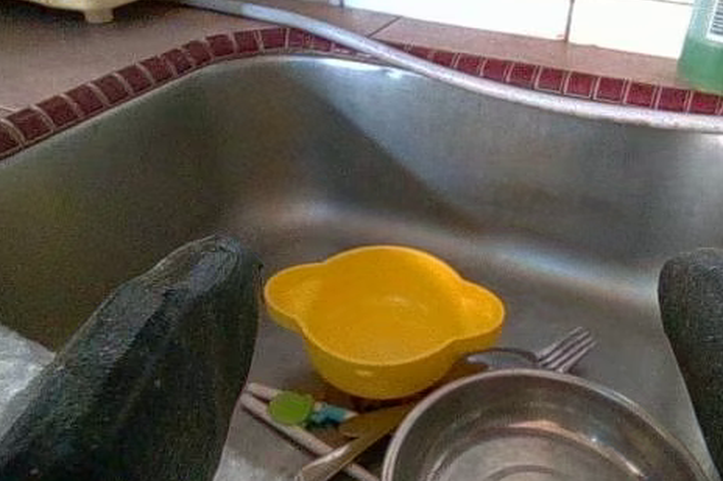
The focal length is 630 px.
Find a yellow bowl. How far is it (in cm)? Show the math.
Location: (384, 315)
Opposite edges: (307, 344), (486, 290)
Size in pixels = √((486 - 307)² + (344 - 290)²) = 187 px
Actual size ≈ 11.5 cm
Distance = focal length · actual size / size in pixels = 630 · 11.5 / 187 = 38.7 cm
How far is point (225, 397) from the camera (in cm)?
8.4
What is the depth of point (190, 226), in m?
0.45
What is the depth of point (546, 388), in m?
0.36
